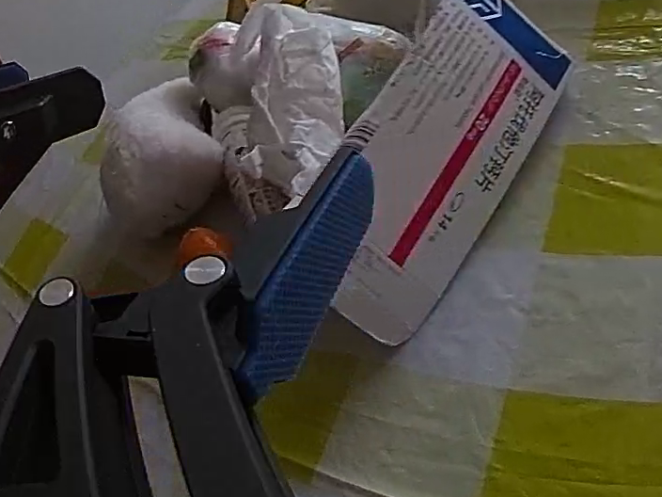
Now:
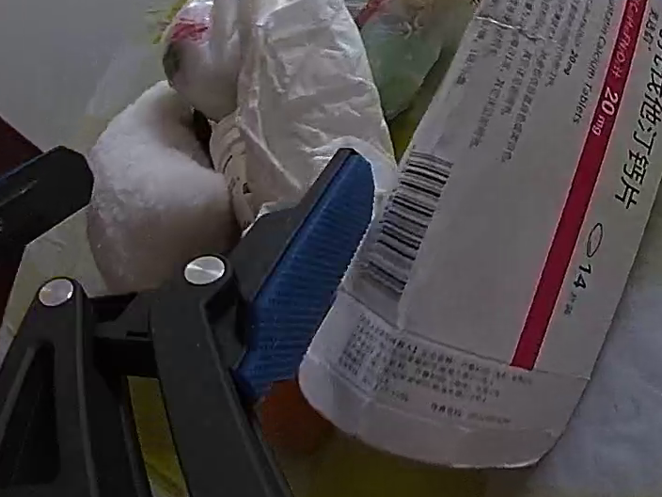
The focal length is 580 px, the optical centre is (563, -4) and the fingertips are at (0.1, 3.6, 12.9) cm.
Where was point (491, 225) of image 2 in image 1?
[393, 168]
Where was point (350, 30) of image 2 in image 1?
[333, 57]
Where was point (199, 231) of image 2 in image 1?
[200, 171]
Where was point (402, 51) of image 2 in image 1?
[363, 83]
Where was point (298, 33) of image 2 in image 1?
[301, 49]
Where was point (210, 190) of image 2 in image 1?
[210, 148]
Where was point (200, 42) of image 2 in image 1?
[221, 53]
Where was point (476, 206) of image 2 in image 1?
[385, 154]
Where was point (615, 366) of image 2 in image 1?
[458, 292]
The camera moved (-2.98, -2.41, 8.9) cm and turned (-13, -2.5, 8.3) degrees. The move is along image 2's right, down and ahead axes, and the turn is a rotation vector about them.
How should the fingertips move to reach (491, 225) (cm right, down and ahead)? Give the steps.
Match in image 1: (393, 168)
Lens distortion: noticeable, but triangulation still works here
With the camera's turn undone = (393, 168) rotated by (13, 2.5, -8.3) degrees = (443, 50)
Parallax in y = 50 - 225 = -175 px
Pixels from centre = 50 - (-4) = 54 px
Depth = (focal length * move down - pixels from centre * move ahead) / parallax = (580 * (-2.41) - 54 * 8.9) / (-175) = (-1397.8 - 480.6) / (-175) = -1878.4 / (-175) = 10.7 cm
Right of the camera ≈ -1.4 cm
Down from the camera ≈ 4.5 cm
Offset = (right, down, depth) - fingertips = (-1.4, 4.5, 10.7) - (0.1, 3.6, 12.9) = (-1.5, 0.9, -2.2) cm
Between the fingers? yes
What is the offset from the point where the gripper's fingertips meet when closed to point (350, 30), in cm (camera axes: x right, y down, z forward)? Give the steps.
Match in image 1: (333, 57)
Lens distortion: too large to triangulate
Estimated depth ≈ 15.4 cm
Right of the camera ≈ -5.9 cm
Down from the camera ≈ 0.9 cm
Offset = (right, down, depth) - fingertips = (-5.9, 0.9, 15.4) - (0.1, 3.6, 12.9) = (-6.0, -2.7, 2.5) cm
Between the fingers? no
